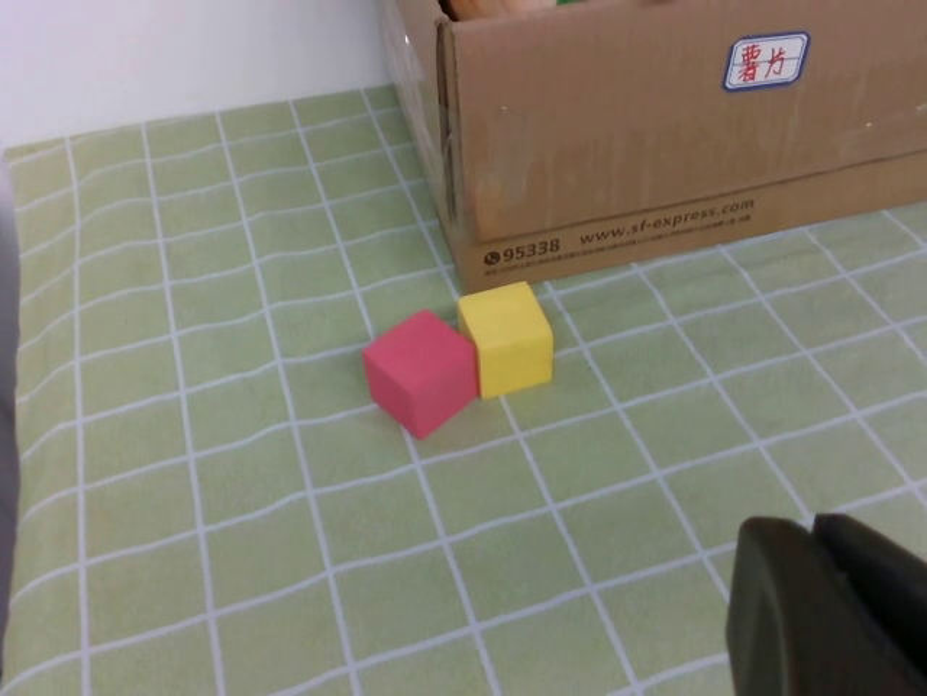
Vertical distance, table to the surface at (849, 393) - 0.0 centimetres
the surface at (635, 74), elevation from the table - 12.4 centimetres
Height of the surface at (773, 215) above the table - 1.6 centimetres
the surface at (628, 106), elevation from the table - 10.8 centimetres
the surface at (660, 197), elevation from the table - 4.9 centimetres
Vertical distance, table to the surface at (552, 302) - 0.0 centimetres
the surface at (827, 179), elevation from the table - 3.6 centimetres
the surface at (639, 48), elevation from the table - 13.6 centimetres
